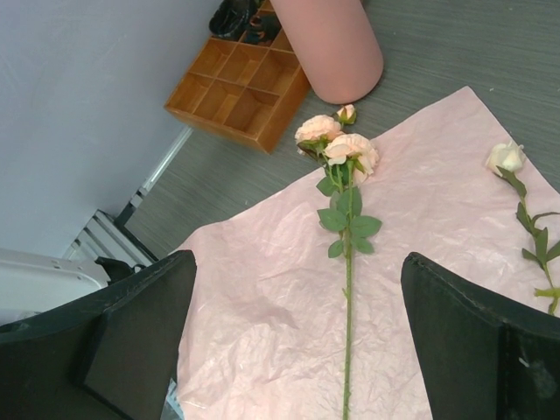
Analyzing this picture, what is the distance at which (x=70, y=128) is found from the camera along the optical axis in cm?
70.2

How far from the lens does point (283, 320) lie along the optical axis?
0.520m

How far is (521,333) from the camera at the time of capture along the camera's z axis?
0.221 feet

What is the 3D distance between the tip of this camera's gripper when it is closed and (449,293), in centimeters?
6.4

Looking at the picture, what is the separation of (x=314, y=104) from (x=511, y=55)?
30.3 cm

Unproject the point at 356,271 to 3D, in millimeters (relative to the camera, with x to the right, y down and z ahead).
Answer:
(104, 83, 502)

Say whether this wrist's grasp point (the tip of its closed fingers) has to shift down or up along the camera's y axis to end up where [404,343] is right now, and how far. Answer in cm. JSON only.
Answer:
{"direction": "down", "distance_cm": 13.9}

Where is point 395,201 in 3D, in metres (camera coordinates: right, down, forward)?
(0.160, -0.011, 0.515)

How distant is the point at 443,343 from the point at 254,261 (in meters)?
0.486

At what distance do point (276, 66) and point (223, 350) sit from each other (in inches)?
19.38

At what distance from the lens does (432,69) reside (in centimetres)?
56.9

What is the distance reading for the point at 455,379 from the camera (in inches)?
3.75

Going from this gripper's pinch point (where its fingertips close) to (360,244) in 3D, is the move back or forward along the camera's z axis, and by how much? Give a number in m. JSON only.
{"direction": "forward", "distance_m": 0.359}

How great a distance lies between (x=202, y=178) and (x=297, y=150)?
193 millimetres

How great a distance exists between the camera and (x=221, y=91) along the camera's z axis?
0.740 metres

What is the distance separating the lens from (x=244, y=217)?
62.4 centimetres

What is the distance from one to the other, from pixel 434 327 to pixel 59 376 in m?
0.096

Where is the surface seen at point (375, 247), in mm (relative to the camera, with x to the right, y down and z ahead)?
(130, 50, 503)

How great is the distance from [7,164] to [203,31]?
1.422 feet

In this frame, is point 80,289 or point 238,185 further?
point 238,185

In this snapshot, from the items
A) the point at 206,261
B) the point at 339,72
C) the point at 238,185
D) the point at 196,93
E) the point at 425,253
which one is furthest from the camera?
the point at 196,93

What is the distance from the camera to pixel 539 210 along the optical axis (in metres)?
0.425

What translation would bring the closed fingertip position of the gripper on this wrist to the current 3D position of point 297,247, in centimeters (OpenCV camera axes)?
(2.1, 3.5, 40.9)

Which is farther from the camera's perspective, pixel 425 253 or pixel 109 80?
pixel 109 80

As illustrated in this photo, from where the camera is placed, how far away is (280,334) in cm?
51.2

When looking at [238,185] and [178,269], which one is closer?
[178,269]

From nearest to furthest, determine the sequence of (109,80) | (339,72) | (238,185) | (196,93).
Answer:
(339,72) < (238,185) < (109,80) < (196,93)
